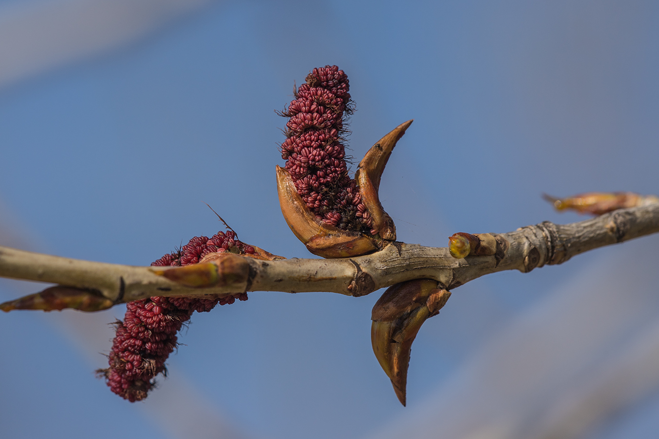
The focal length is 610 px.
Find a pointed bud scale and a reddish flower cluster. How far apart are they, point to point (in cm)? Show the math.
Pointed bud scale: at (402, 325), depth ~ 9.9 cm
Reddish flower cluster: at (160, 323), depth ~ 9.4 cm
Offset across the image ~ 3.8 cm
Depth offset = 9.9 - 9.4 = 0.5 cm
Total distance = sqrt(offset across the image**2 + depth offset**2) = sqrt(3.8**2 + 0.5**2) = 3.8 cm
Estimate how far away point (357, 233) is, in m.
0.099
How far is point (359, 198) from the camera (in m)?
0.101
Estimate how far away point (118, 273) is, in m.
0.074
